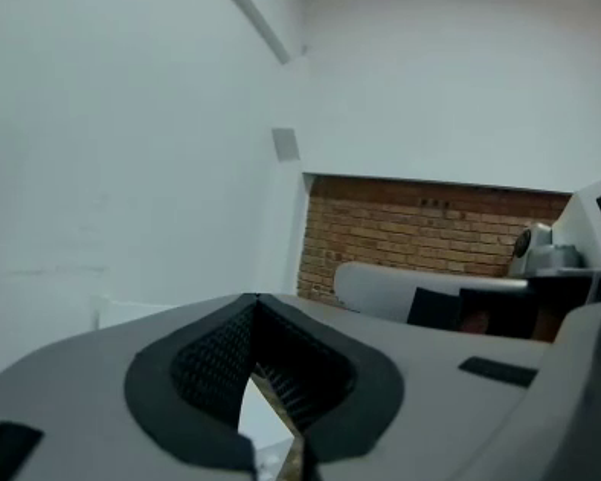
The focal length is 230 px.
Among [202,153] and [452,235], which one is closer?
[202,153]

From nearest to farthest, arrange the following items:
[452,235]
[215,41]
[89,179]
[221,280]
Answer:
[89,179]
[215,41]
[221,280]
[452,235]

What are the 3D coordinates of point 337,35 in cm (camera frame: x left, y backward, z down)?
(-34.1, -124.2, -140.6)

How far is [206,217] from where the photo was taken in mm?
913

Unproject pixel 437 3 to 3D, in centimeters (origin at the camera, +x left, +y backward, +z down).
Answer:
(-109.5, -102.2, -154.9)

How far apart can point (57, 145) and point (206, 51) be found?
673 millimetres

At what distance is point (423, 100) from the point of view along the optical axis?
45.62 inches

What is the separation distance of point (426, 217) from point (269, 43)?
1414mm

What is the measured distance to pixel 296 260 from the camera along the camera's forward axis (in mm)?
1614

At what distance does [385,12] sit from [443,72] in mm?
628

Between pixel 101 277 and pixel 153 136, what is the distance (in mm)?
467

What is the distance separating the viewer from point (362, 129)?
4.201ft

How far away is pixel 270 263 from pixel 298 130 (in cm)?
83.9

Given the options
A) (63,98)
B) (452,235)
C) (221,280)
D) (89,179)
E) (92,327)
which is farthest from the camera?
(452,235)

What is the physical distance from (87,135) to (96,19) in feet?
1.09

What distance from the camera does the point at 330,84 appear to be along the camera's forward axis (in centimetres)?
129.8

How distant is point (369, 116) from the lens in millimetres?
1260

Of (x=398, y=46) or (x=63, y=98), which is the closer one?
(x=63, y=98)

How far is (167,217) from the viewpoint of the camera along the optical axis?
2.348ft

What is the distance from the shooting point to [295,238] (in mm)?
1537

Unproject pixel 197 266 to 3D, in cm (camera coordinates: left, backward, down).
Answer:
(43.0, -92.9, 12.4)

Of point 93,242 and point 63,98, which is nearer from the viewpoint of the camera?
point 63,98

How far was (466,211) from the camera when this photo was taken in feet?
4.25
